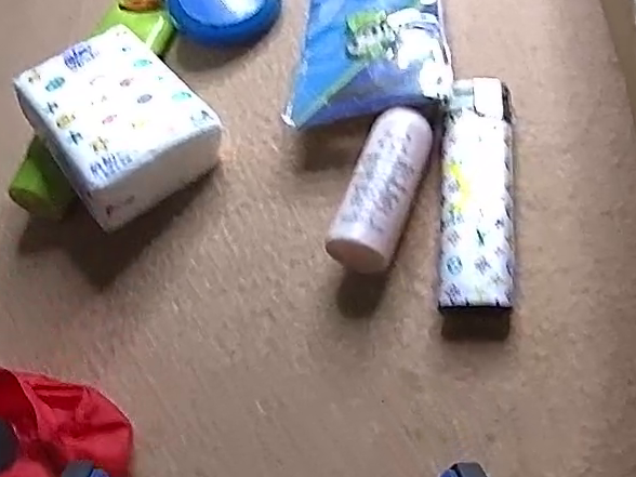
Determine whether the patterned lighter at (474, 262) is narrower than 0.4 inches. (Y/N)
N
